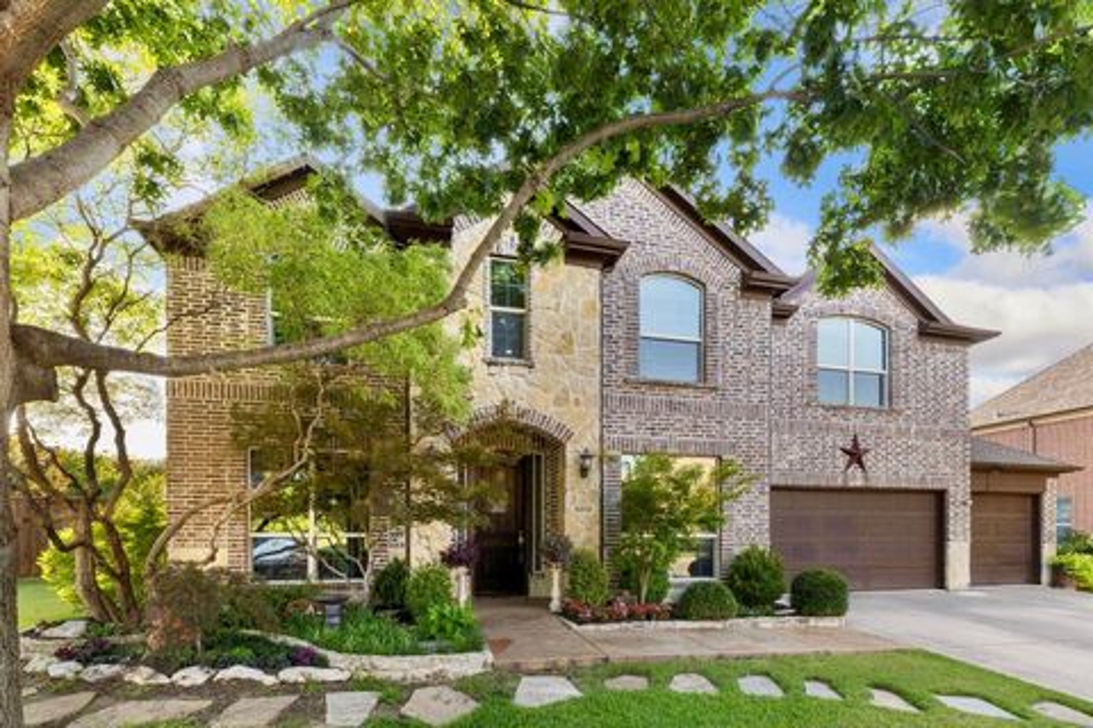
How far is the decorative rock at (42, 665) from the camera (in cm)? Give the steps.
Edge pixels: (25, 663), (54, 663)
Real size ≈ 31.6 cm
Apparent size = 54 − 25 = 29 px
Focal length ≈ 650 px
Distance from the camera = focal length × real size ÷ apparent size = 650 × 31.6 ÷ 29 = 708.3 cm
